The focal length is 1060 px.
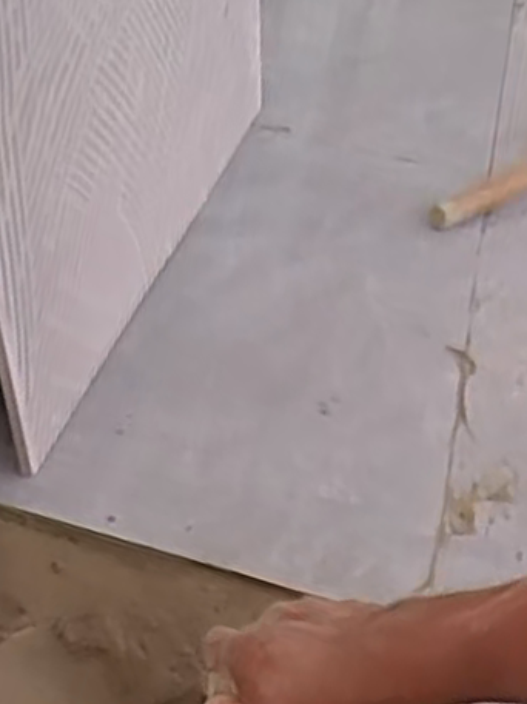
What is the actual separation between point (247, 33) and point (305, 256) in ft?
0.808

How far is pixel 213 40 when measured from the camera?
3.336 feet

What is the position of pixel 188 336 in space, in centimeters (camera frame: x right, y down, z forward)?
(-6.3, -1.3, 88.8)

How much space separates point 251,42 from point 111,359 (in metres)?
0.436

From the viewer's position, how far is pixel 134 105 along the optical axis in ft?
2.741

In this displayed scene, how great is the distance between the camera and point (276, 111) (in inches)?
49.21

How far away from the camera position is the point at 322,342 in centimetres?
91.1

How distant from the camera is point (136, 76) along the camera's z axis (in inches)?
32.73

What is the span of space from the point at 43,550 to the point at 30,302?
0.555 feet

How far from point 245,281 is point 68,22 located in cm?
34.6

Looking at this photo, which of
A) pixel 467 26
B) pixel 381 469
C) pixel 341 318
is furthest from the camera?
pixel 467 26

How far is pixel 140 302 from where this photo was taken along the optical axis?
0.912 meters

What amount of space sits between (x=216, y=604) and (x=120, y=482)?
123 mm

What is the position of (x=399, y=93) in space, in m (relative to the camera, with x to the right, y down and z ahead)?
(0.173, -0.331, 1.378)

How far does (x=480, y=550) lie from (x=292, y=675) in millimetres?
306

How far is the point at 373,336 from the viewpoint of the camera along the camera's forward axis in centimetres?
92.6

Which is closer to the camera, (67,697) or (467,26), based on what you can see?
(67,697)

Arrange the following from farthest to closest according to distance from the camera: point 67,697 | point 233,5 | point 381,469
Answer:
point 233,5 → point 381,469 → point 67,697

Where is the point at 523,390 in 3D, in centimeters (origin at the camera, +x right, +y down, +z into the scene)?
(21.9, 3.3, 91.4)

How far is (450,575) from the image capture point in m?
0.749

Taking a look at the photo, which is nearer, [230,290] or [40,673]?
[40,673]

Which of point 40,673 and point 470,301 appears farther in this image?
point 470,301

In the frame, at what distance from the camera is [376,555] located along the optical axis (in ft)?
2.461
